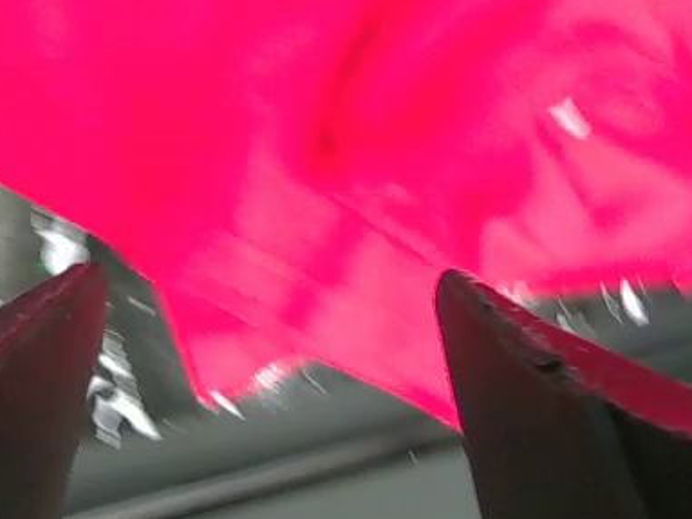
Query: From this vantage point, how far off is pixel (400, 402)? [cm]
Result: Approximately 31.1 cm.
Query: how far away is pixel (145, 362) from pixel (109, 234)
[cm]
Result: About 5.3 cm, straight-line.
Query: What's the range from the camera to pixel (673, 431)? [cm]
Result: 7.3 cm, roughly.
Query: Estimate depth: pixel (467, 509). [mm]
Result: Around 336 mm.
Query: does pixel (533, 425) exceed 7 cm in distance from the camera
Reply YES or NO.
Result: YES
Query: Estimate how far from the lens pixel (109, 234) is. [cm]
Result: I'd say 24.9 cm.
